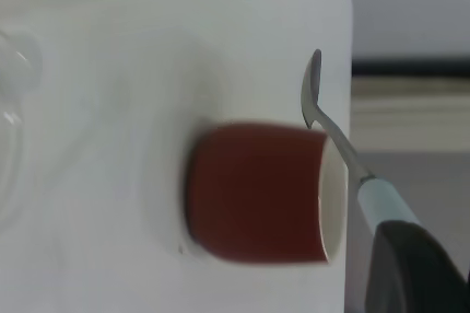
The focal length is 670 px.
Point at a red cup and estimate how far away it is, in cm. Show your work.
Pixel: (266, 185)
Opposite edges: (266, 125), (266, 263)
Size in pixels = 263 - 125 = 138 px
Real size: about 8.6 cm
Distance = focal length * real size / size in pixels = 670 * 8.6 / 138 = 41.8 cm
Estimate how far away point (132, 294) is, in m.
0.37
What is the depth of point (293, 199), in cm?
39.6
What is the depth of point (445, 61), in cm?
128.9
